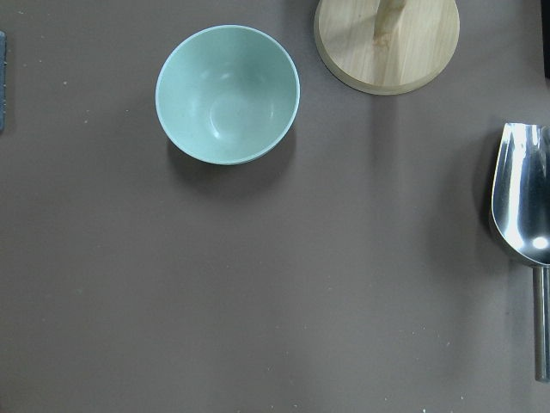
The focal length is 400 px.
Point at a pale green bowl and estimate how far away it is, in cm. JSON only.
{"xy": [228, 95], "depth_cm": 41.5}
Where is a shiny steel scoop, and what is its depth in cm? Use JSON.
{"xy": [520, 200], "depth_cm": 36.6}
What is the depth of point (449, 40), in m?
0.410
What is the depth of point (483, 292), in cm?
38.1
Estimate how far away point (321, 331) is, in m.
0.387
